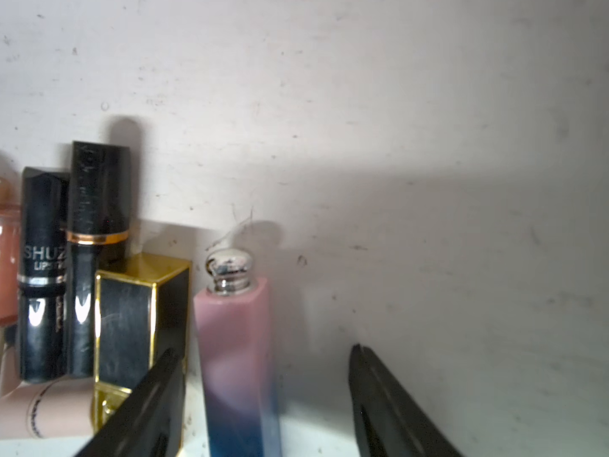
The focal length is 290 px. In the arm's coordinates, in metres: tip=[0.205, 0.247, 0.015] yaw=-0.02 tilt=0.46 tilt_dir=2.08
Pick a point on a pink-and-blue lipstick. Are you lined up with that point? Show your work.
Pink-and-blue lipstick: at (235, 345)
Where the gripper would land: (266, 362)
Gap right in the image ≈ -0.008 m
Gap up in the image ≈ 0.009 m
Image right, in the arm's axes = (cos(yaw), sin(yaw)) = (cos(-0.02), sin(-0.02)) = (1.000, -0.020)
Image up, in the arm's axes = (-sin(yaw), cos(yaw)) = (0.020, 1.000)
Move = gap right · image right + gap up · image up = -0.008 · (1.000, -0.020) + 0.009 · (0.020, 1.000) = (-0.008, 0.009) m
New position = tip + move = (0.205, 0.247) + (-0.008, 0.009) = (0.197, 0.256) m
Length of the move = √((-0.008)² + 0.009²) = 0.012 m
Lined up (within 0.02 m)? 0.012 < 0.02, so yes
